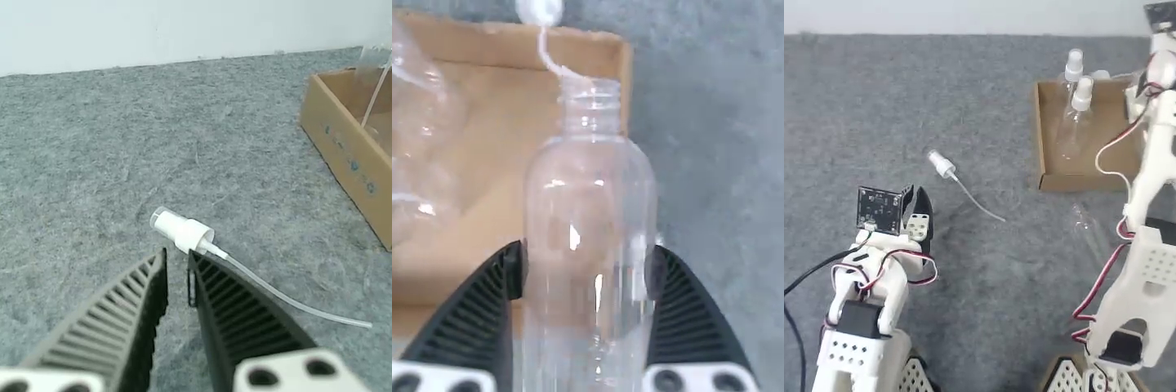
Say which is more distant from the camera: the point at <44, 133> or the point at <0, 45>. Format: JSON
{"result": "point at <0, 45>"}
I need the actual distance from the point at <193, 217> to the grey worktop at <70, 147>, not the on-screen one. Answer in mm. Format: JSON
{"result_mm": 152}
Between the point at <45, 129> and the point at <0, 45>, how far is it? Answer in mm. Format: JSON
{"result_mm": 170}
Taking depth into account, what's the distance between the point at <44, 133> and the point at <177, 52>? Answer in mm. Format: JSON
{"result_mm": 224}
